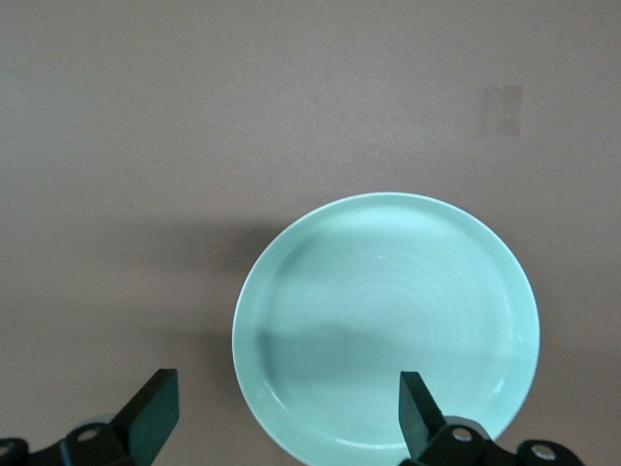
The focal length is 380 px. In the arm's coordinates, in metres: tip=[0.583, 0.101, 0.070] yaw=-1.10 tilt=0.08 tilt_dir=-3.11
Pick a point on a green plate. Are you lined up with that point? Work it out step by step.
Green plate: at (382, 326)
Spot straight below the gripper: (301, 317)
Offset right in the image ≈ 0.051 m
Offset up in the image ≈ -0.007 m
Image right, in the arm's axes = (cos(yaw), sin(yaw)) = (cos(-1.10), sin(-1.10)) = (0.454, -0.891)
Image up, in the arm's axes = (-sin(yaw), cos(yaw)) = (0.891, 0.454)
Move = offset right · image right + offset up · image up = 0.051 · (0.454, -0.891) + (-0.007) · (0.891, 0.454) = (0.017, -0.049) m
Target = tip + move = (0.583, 0.101) + (0.017, -0.049) = (0.600, 0.052) m
Distance to move = √(0.017² + (-0.049)²) = 0.052 m
Lined up (within 0.02 m)? 0.052 ≥ 0.02, so no
